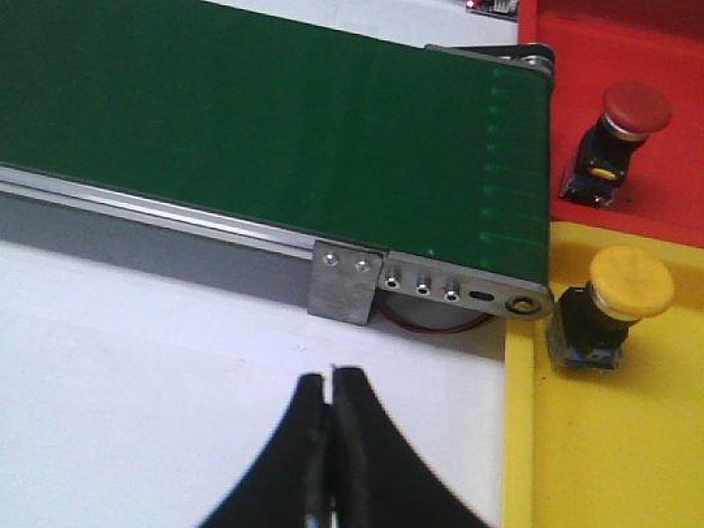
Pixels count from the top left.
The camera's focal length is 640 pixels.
Checking: how far is the spot at pixel (681, 33) from my camera right now? Tell me briefly. I'd estimate 51.8 cm.
Which has the larger depth value, the spot at pixel (381, 476) or the spot at pixel (168, 195)? Tell me briefly. The spot at pixel (168, 195), it's more distant.
What's the z-distance of the spot at pixel (393, 256) from the camera? Tell me briefly. The spot at pixel (393, 256) sits about 29.9 cm away.
How far from the spot at pixel (122, 245) is the spot at pixel (168, 195)? Tell me briefly. Estimated: 8.1 cm.
What depth would a depth sensor at the camera report for the spot at pixel (122, 245)? Tell me briefly. 36.9 cm or so.
How far from the spot at pixel (681, 33) is the spot at pixel (381, 476)? Tell me briefly. Just about 55.1 cm.
Estimate depth: the spot at pixel (301, 181). Tell me briefly. Looks like 31.8 cm.
Guess how far the spot at pixel (5, 118) is from the lens. Tell me briefly. About 31.9 cm.
